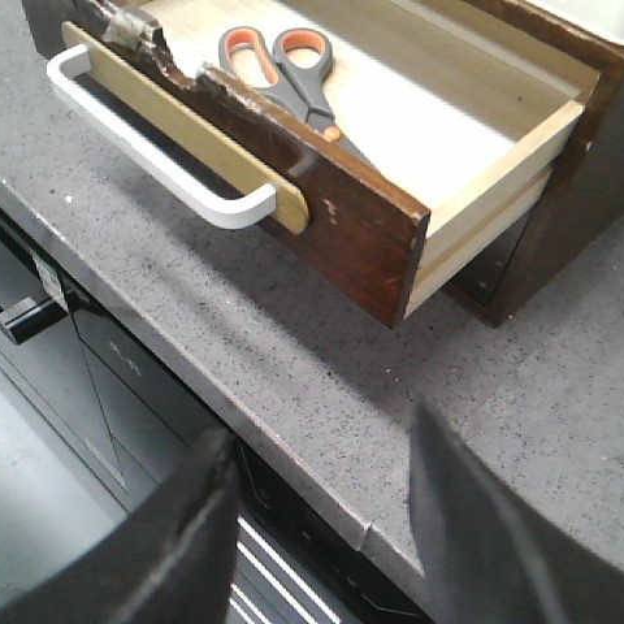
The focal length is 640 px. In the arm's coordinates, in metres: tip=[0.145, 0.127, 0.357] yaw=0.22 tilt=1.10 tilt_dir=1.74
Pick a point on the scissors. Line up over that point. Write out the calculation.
Scissors: pixel (297, 87)
Going straight down, the gripper lands: below the picture
Gap right in the picture ≈ -0.003 m
Gap up in the picture ≈ 0.315 m
Picture right, in the arm's axes = (cos(yaw), sin(yaw)) = (cos(0.22), sin(0.22)) = (0.976, 0.218)
Picture up, in the arm's axes = (-sin(yaw), cos(yaw)) = (-0.218, 0.976)
Move = gap right * picture right + gap up * picture up = -0.003 * (0.976, 0.218) + 0.315 * (-0.218, 0.976) = (-0.072, 0.307) m
New position = tip + move = (0.145, 0.127) + (-0.072, 0.307) = (0.073, 0.434) m
Length of the move = sqrt((-0.072)^2 + 0.307^2) = 0.315 m
Lined up already (within 0.02 m)? 0.315 >= 0.02, so no
